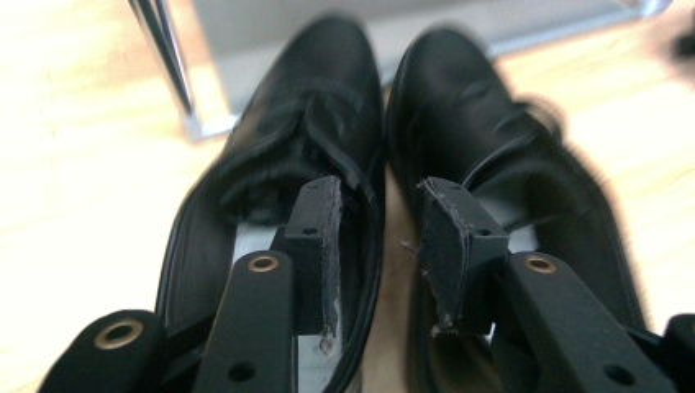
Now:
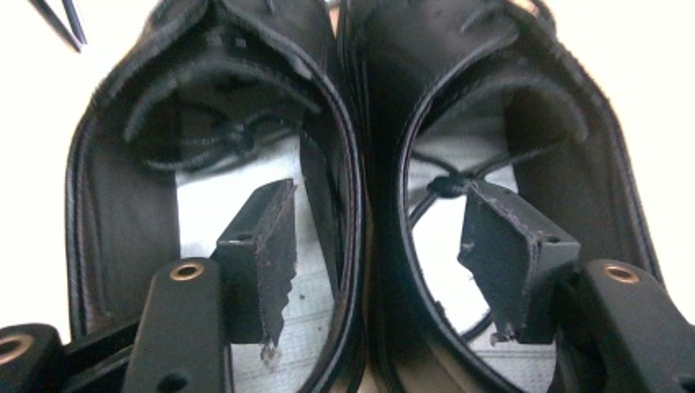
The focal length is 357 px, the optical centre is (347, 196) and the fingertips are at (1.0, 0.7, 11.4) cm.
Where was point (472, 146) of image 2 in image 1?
[502, 210]
